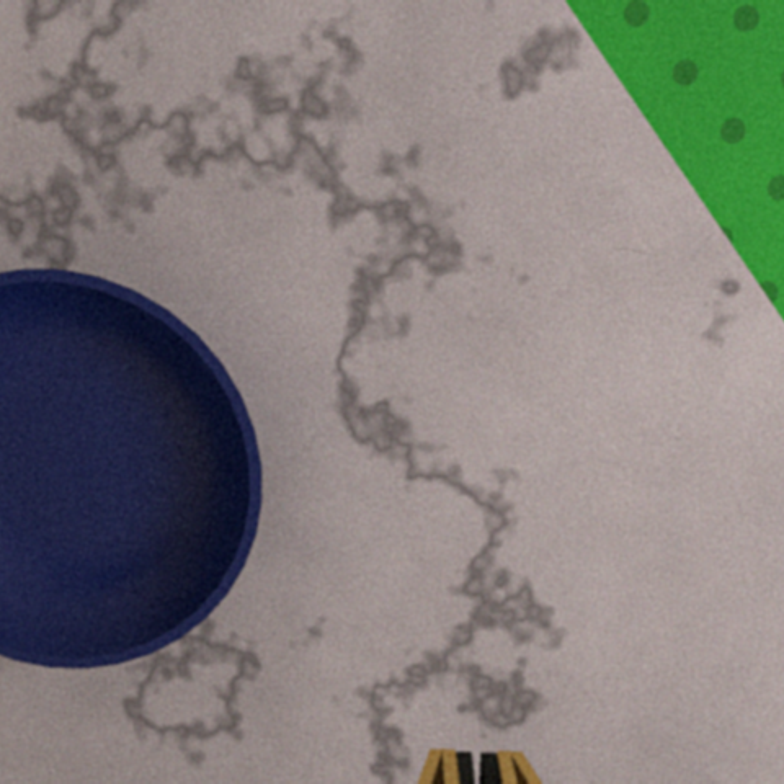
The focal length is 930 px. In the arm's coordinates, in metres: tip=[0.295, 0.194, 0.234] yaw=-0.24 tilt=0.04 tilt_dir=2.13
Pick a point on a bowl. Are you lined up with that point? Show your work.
Bowl: at (61, 469)
Going straight down, the gripper lands at: (451, 461)
Gap right in the image ≈ -0.102 m
Gap up in the image ≈ -0.005 m
Image right, in the arm's axes = (cos(yaw), sin(yaw)) = (cos(-0.24), sin(-0.24)) = (0.971, -0.238)
Image up, in the arm's axes = (-sin(yaw), cos(yaw)) = (0.238, 0.971)
Move = gap right * image right + gap up * image up = -0.102 * (0.971, -0.238) + (-0.005) * (0.238, 0.971) = (-0.100, 0.019) m
Goal = tip + move = (0.295, 0.194) + (-0.100, 0.019) = (0.195, 0.213) m
Distance to move = sqrt((-0.100)^2 + 0.019^2) = 0.102 m
Lined up (within 0.02 m)? 0.102 >= 0.02, so no
